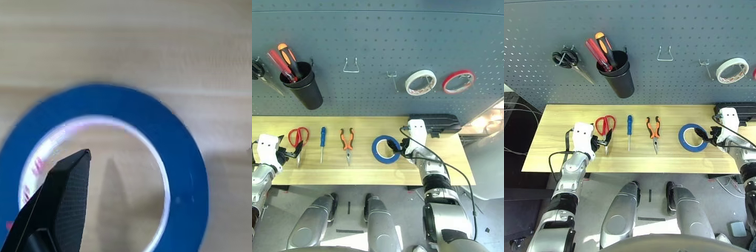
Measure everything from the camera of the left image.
Work out how far the tape roll near [146, 112] is from the camera's viewpoint.
a: 8.6 centimetres b: 17.0 centimetres
b
what is distance of point [188, 238] to the camera
a: 21.7 centimetres b: 15.0 centimetres
b
What's the straight distance from point [188, 238] over to the tape roll near [146, 112]?
a: 15.5 centimetres b: 1.6 centimetres c: 7.3 centimetres d: 3.5 centimetres
c
Which one's further back, point [221, 225] or point [70, 46]?
a: point [70, 46] b: point [221, 225]
a
farther from camera: point [47, 148] than point [176, 201]?
a: No b: Yes
b
What's the z-distance of point [218, 199] from the camera?
a: 7.4 centimetres b: 15.5 centimetres c: 3.5 centimetres d: 32.7 centimetres
b
